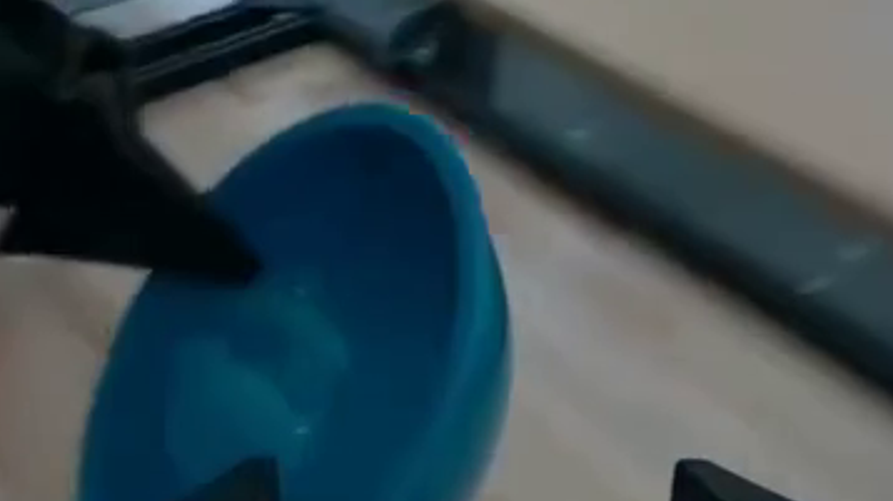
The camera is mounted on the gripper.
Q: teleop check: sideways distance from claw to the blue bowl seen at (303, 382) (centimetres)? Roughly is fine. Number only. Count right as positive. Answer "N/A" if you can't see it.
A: -4
